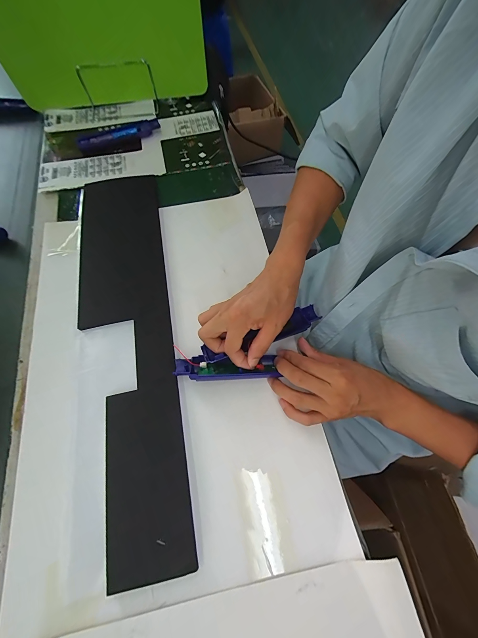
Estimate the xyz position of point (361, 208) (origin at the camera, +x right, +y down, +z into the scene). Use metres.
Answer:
(0.132, -0.119, 0.282)

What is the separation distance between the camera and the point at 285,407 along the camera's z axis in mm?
324

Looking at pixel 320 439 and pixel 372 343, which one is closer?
pixel 320 439

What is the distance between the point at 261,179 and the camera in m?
1.27

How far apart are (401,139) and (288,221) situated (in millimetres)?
139

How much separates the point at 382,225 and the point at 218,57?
2.043ft

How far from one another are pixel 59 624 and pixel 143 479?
0.448 ft

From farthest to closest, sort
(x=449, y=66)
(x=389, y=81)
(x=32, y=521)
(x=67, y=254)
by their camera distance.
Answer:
(x=67, y=254), (x=32, y=521), (x=389, y=81), (x=449, y=66)

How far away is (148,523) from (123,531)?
0.091ft

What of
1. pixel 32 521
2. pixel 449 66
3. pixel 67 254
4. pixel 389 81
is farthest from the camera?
pixel 67 254

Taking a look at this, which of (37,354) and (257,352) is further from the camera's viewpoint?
(37,354)

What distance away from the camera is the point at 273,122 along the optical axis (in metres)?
1.25

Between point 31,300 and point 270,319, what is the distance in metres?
0.37

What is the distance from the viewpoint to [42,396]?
0.34 meters

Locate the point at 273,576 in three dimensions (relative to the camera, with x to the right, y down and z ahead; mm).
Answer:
(35, 265, 270)

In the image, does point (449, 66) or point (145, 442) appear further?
point (145, 442)

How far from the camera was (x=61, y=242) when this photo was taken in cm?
46.3

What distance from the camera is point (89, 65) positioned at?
563 millimetres

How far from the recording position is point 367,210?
0.885ft

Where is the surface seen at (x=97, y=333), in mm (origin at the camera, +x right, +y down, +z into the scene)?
(-203, 21, 377)

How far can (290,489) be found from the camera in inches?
12.01

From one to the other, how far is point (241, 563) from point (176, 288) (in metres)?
0.35

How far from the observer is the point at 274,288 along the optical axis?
0.30 metres
